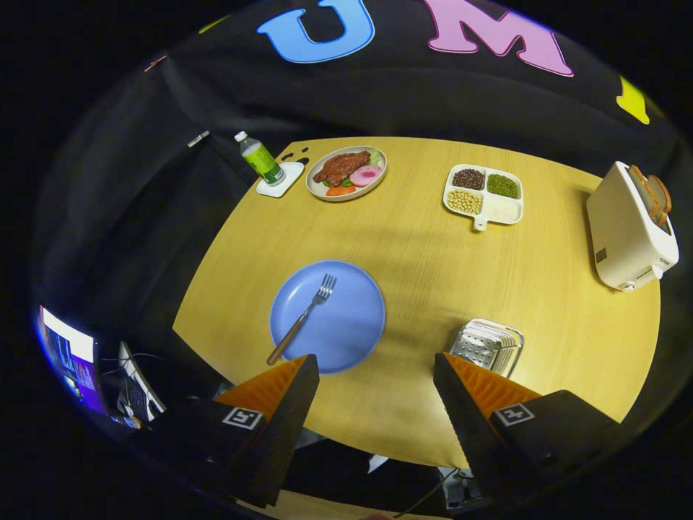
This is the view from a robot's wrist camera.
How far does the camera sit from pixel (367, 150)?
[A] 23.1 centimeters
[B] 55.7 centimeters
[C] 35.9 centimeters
[B] 55.7 centimeters
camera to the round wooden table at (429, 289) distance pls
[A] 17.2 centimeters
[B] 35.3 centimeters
[B] 35.3 centimeters
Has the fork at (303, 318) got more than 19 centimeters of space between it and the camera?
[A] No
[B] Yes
[B] Yes
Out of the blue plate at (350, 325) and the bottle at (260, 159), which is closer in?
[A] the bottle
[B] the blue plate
[B] the blue plate
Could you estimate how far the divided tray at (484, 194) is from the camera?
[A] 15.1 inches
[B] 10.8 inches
[A] 15.1 inches
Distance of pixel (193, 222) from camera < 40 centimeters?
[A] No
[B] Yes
[A] No
